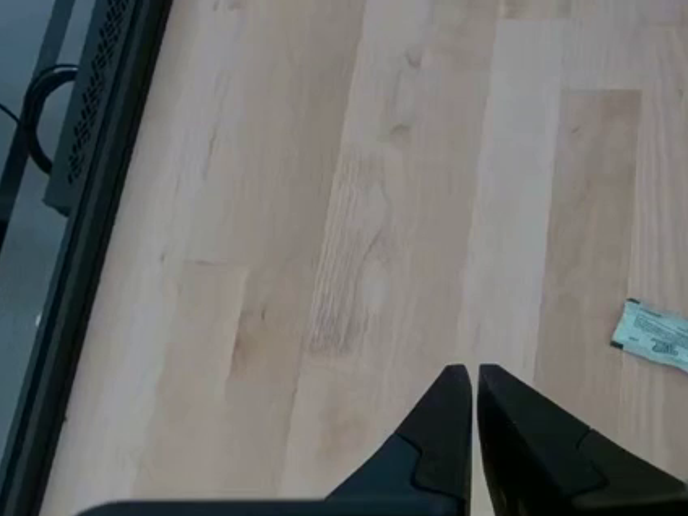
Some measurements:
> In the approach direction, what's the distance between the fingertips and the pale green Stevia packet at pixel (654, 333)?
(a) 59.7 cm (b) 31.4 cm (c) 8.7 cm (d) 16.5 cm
d
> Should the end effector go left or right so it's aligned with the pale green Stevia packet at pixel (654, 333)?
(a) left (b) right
b
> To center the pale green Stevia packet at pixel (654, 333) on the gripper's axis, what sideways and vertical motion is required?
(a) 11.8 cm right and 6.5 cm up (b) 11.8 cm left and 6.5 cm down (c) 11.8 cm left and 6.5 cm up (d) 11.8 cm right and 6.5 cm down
d
